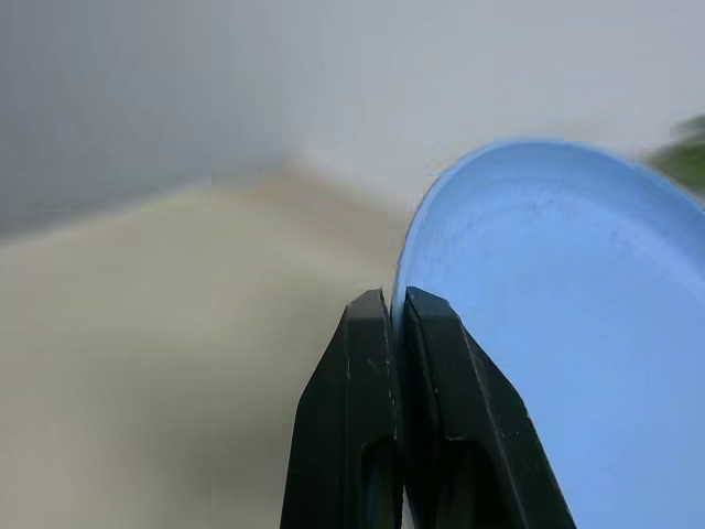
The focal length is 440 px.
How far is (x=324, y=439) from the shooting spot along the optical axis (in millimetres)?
61

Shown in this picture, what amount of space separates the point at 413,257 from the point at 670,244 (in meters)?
0.138

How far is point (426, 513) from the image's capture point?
0.219 ft

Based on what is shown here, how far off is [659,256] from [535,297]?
78 mm

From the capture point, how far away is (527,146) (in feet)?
0.490

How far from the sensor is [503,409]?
6.4 cm

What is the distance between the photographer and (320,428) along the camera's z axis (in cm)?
6.2

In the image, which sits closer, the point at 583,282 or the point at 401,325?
the point at 401,325

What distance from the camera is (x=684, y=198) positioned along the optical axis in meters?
0.171

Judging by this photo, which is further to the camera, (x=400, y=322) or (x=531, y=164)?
(x=531, y=164)

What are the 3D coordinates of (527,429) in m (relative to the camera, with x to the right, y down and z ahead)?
(0.025, 0.024, 0.062)

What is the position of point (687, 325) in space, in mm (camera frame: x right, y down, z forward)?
(134, 24, 172)

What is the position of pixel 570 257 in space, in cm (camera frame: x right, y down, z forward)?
(8.1, -0.3, 16.3)

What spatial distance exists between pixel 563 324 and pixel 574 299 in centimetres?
1.4

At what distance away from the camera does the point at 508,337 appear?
130 mm

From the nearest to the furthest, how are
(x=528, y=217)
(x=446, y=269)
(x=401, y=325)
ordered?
1. (x=401, y=325)
2. (x=446, y=269)
3. (x=528, y=217)

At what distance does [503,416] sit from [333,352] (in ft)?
0.093

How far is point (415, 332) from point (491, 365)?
14mm

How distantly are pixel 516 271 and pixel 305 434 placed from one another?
0.106 metres

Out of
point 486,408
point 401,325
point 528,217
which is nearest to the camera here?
point 486,408

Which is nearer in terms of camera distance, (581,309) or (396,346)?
(396,346)

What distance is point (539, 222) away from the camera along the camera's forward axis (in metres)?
0.159

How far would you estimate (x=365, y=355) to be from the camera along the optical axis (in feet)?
0.234
